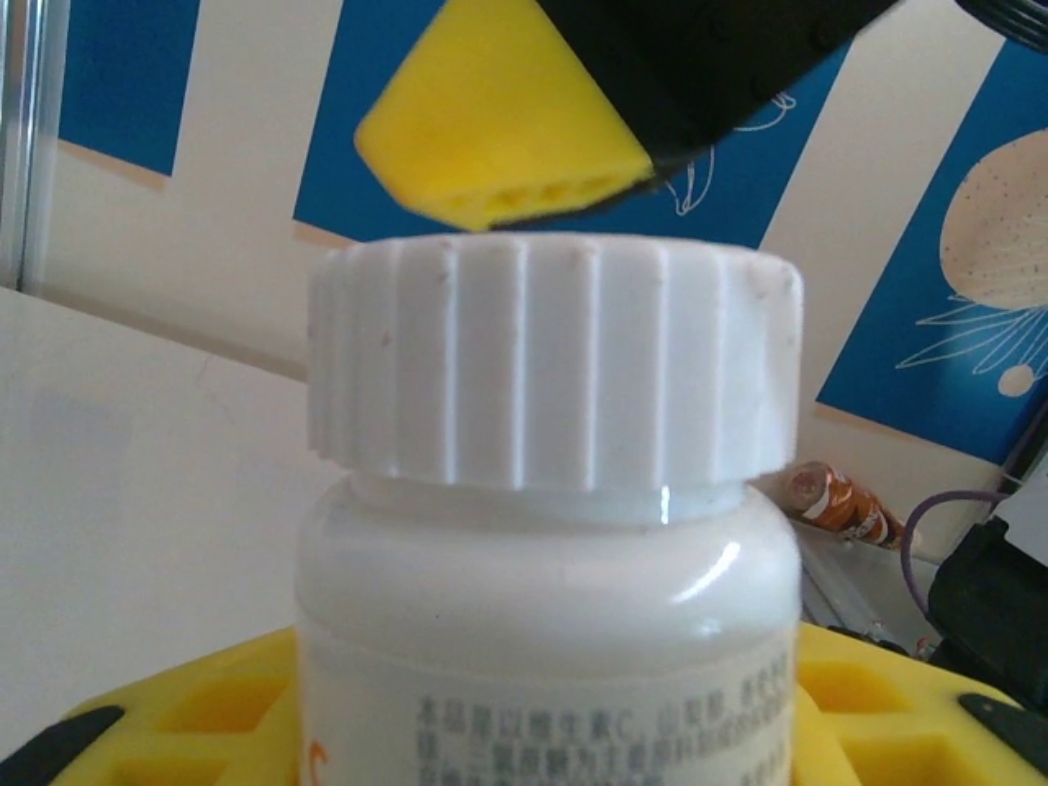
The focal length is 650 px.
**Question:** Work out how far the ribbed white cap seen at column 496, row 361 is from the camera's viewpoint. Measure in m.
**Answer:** ~0.055 meters

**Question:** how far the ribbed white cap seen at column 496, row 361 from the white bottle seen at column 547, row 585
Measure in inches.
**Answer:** ~0.8 inches

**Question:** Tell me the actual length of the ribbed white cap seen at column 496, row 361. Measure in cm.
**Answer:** ~5.1 centimeters

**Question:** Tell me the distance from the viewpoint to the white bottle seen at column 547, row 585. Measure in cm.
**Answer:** ~5.5 centimeters

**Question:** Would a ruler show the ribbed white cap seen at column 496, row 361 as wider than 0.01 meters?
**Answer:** Yes

